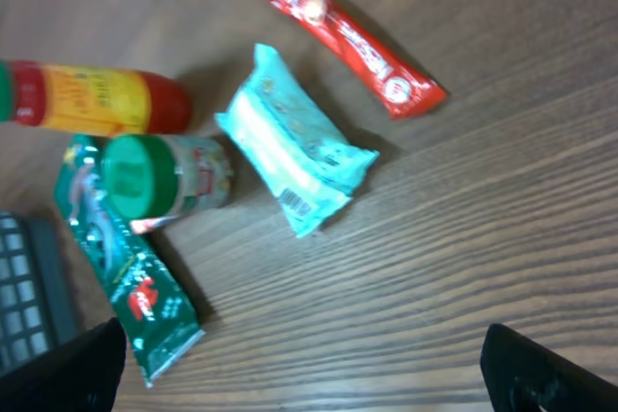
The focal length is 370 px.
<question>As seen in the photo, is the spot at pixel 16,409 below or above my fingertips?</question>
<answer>below</answer>
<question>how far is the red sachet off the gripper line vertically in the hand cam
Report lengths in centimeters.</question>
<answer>4.0 centimeters up</answer>
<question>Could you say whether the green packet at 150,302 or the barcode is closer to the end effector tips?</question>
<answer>the barcode</answer>
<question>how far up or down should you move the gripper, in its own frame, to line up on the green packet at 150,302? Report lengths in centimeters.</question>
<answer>18.8 centimeters down</answer>
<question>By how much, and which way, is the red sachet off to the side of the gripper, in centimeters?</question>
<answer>6.4 centimeters to the right</answer>
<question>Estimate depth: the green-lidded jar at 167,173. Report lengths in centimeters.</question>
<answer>approx. 26.7 centimeters</answer>
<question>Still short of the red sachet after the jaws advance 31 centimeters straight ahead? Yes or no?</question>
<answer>no</answer>
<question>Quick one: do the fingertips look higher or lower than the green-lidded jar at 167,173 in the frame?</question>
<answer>lower</answer>
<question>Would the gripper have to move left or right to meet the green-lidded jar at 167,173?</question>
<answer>left</answer>
